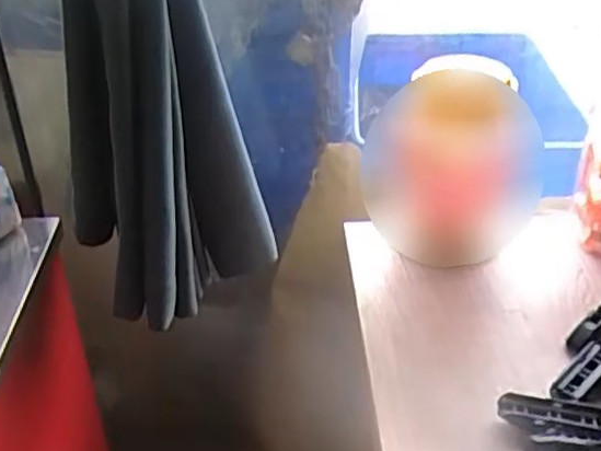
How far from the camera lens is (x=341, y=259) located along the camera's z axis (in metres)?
1.13

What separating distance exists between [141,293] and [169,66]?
10.00 inches

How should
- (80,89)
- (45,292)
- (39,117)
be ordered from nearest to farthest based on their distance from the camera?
(80,89)
(45,292)
(39,117)

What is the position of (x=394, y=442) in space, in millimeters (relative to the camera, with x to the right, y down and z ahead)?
(65, 152, 513)

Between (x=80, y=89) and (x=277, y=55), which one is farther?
(x=277, y=55)

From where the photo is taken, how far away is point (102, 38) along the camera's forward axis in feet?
2.15

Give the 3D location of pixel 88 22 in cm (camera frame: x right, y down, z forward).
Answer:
(-19.6, -18.7, 65.5)

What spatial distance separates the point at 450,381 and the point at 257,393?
0.84 meters

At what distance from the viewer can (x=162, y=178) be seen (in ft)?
2.31

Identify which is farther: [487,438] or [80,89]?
[80,89]

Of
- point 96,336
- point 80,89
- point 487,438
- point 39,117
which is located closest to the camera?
point 487,438

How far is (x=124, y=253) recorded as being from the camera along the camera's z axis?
77.3 centimetres

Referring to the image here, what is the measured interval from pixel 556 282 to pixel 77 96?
49.8cm

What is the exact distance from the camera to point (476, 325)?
0.61m

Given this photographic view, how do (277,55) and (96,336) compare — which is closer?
(277,55)

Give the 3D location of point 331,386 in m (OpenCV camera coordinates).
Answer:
(0.054, 0.287, 1.299)

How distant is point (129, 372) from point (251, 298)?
12.04 inches

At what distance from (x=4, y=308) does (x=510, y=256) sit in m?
0.51

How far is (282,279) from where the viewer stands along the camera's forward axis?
3.955 ft

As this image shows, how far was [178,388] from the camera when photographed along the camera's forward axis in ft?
4.69

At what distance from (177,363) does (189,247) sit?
705 millimetres

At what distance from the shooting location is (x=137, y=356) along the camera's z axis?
144.5cm

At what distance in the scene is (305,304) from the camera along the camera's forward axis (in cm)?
122.9
